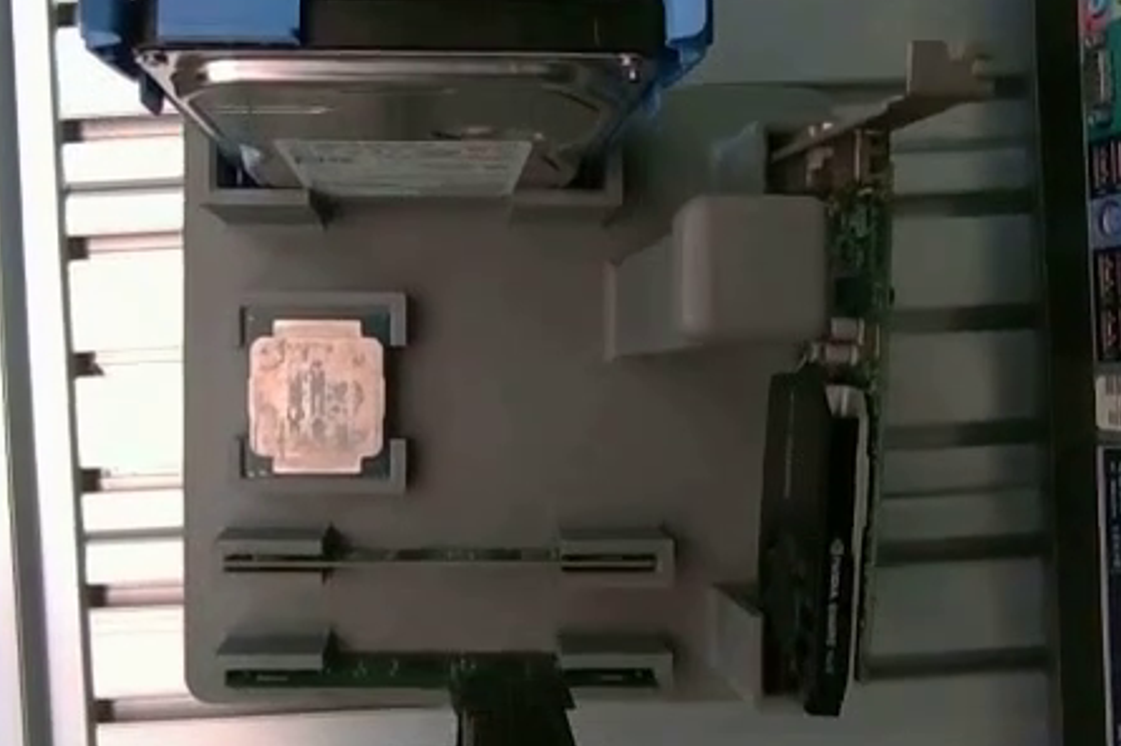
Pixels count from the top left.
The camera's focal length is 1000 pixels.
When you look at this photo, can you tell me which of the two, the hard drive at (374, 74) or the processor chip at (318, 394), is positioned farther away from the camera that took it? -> That's the processor chip.
